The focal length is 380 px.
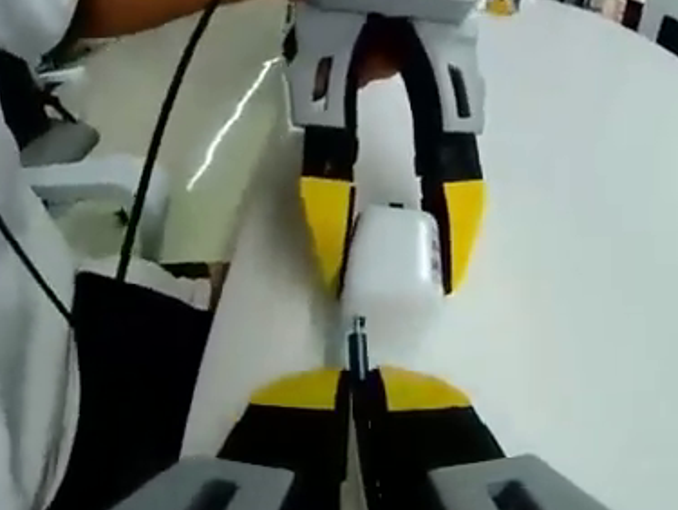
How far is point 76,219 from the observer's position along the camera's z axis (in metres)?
1.265

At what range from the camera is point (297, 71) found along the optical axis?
146 millimetres

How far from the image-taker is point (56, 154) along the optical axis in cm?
86.5

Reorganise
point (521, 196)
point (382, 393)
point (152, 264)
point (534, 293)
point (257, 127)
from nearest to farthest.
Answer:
point (382, 393) < point (534, 293) < point (521, 196) < point (152, 264) < point (257, 127)

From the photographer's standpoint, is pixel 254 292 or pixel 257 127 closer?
pixel 254 292

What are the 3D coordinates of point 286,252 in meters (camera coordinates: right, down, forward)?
(-0.026, -0.001, 0.190)

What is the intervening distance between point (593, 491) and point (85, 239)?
1.513m

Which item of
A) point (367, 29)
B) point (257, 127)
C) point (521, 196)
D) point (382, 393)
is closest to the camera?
point (382, 393)

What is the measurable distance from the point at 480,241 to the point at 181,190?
1.486m

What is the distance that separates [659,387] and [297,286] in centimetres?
18.4

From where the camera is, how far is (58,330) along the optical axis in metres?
0.247

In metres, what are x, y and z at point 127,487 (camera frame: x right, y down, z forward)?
(-0.163, 0.185, 0.221)

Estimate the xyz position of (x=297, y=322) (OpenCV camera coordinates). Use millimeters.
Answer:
(-18, 29, 162)

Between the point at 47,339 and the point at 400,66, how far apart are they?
0.315 m

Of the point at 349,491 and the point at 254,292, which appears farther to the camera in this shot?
the point at 254,292

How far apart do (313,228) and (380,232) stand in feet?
0.092

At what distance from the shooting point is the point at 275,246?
19.2 centimetres

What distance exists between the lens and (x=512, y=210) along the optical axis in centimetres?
21.5

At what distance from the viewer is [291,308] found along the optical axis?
0.167m

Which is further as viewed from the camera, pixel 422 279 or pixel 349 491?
pixel 422 279

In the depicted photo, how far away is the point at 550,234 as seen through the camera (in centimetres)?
20.1

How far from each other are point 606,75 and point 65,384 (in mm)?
802

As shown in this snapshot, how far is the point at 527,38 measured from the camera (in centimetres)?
56.7
